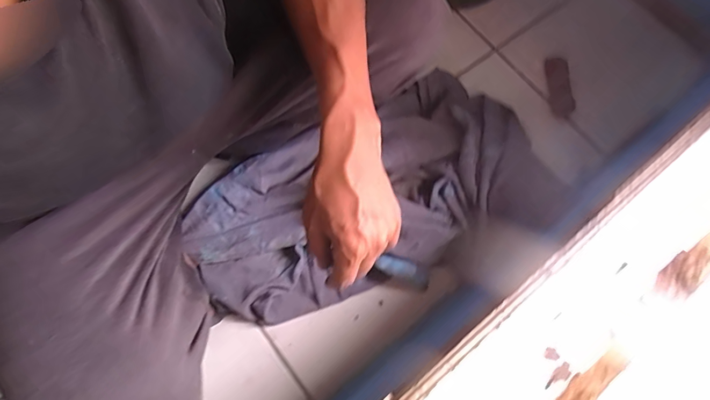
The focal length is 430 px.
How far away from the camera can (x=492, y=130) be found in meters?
0.654

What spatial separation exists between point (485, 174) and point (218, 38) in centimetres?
44.4

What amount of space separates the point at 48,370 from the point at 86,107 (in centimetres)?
16.6

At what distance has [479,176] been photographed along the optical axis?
64.7 cm

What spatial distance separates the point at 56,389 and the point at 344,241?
21.2cm

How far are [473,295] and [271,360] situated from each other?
0.309 m

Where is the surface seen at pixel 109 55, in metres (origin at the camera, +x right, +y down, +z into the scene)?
(-0.145, -0.085, 0.252)

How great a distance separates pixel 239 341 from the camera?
61.4 centimetres

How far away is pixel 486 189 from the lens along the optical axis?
64.5 cm

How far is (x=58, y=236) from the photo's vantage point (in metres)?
0.328

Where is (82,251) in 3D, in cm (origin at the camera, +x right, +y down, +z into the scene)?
(-21.1, 4.0, 33.2)

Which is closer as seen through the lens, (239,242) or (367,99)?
(367,99)

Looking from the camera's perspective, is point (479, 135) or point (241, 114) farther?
point (479, 135)

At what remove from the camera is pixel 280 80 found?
0.409 m

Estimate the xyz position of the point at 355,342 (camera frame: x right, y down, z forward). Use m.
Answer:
(0.000, 0.215, 0.644)

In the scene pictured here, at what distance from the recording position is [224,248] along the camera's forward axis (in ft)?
2.121

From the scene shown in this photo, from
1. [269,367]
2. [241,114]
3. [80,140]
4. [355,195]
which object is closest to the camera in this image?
[80,140]

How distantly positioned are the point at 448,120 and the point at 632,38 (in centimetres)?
41.8

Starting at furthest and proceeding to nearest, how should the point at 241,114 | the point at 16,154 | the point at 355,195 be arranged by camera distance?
the point at 241,114 > the point at 355,195 > the point at 16,154

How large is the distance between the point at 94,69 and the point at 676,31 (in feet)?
2.851

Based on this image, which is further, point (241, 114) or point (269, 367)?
point (269, 367)

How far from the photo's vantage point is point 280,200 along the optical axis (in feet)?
2.152

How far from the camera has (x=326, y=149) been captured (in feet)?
1.137
